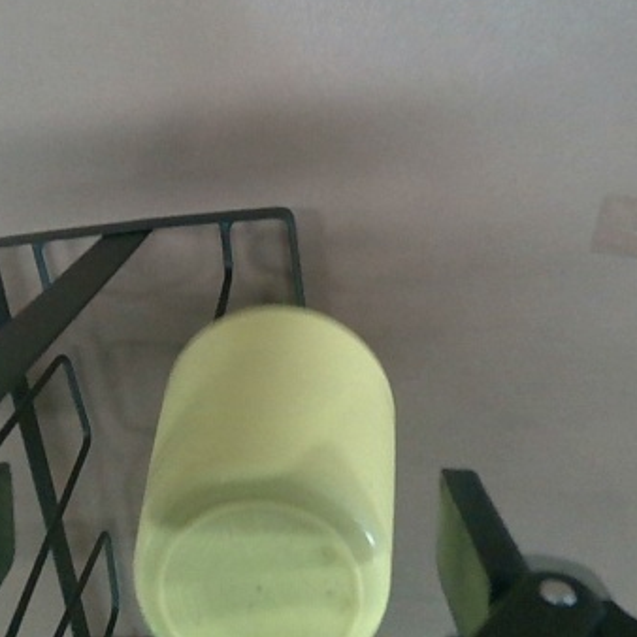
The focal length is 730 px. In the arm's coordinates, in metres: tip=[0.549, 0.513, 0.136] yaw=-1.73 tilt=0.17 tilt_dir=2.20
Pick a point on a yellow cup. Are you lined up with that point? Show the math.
Yellow cup: pixel (264, 536)
Spot straight below the gripper: (231, 485)
Error right in the picture ~ 0.010 m
Error up in the picture ~ -0.003 m
Picture right, in the arm's axes = (cos(yaw), sin(yaw)) = (cos(-1.73), sin(-1.73)) = (-0.159, -0.987)
Picture up, in the arm's axes = (-sin(yaw), cos(yaw)) = (0.987, -0.159)
Move = error right * picture right + error up * picture up = 0.010 * (-0.159, -0.987) + (-0.003) * (0.987, -0.159) = (-0.005, -0.009) m
Target = tip + move = (0.549, 0.513) + (-0.005, -0.009) = (0.544, 0.504) m
Distance to move = sqrt((-0.005)**2 + (-0.009)**2) = 0.010 m
Lined up (within 0.02 m)? 0.010 < 0.02, so yes
